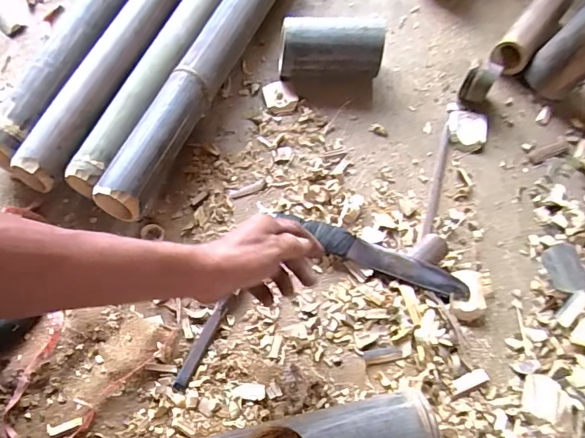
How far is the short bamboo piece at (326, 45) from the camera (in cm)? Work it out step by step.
Edges: (281, 49), (384, 49)
Actual size: about 15.2 cm
Size in the image = 384 - 281 = 103 px
Focal length: about 450 px
Depth = focal length * actual size / size in the image = 450 * 15.2 / 103 = 66.4 cm
